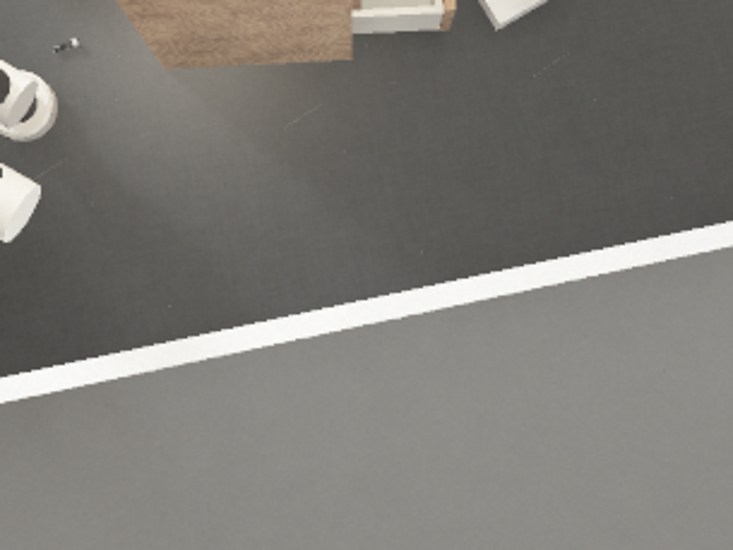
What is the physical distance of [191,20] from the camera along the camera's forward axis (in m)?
1.34

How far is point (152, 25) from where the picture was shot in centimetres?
135.4

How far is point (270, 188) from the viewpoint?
62.12 inches

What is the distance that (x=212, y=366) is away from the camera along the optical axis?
2.29m

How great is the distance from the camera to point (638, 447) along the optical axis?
2296mm

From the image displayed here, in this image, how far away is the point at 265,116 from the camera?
1.58 metres

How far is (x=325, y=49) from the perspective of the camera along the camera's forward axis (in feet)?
4.98

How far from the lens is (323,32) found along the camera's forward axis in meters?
1.43
